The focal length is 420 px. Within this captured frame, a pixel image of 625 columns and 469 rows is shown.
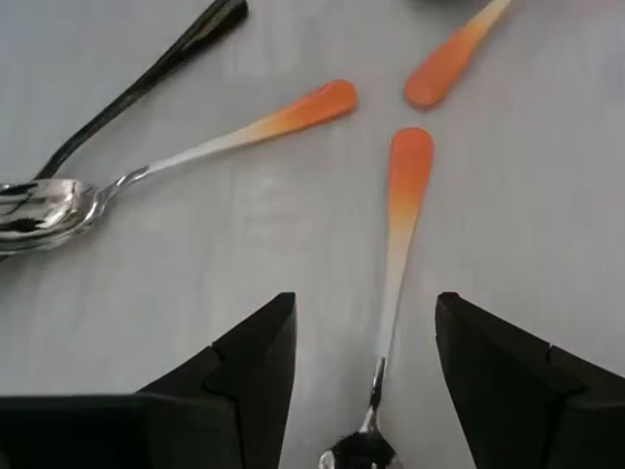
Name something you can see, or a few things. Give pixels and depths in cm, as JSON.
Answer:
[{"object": "orange-handled spoon", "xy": [399, 223], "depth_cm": 16.1}, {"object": "dark spoon", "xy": [141, 85], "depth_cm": 19.8}]

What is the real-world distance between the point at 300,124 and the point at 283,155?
0.051 ft

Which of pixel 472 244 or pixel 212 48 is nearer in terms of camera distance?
pixel 472 244

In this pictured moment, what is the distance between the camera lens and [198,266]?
0.537 feet

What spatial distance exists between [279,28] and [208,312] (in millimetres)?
142

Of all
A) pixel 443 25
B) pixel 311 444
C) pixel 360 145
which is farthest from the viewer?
pixel 443 25

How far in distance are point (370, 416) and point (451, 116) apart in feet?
0.41

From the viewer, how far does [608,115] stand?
17.1cm

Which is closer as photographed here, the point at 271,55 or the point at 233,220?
the point at 233,220

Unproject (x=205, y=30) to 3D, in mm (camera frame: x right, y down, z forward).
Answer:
(-52, -100, 208)

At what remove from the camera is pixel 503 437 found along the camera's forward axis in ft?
0.23

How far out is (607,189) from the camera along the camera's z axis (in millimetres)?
158

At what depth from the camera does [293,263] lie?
6.29 inches

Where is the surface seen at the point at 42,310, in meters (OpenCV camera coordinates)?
(-0.103, 0.029, 0.163)

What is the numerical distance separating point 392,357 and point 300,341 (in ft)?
0.11

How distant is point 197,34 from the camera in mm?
207

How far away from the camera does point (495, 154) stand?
6.66 inches

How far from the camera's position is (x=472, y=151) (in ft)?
0.56
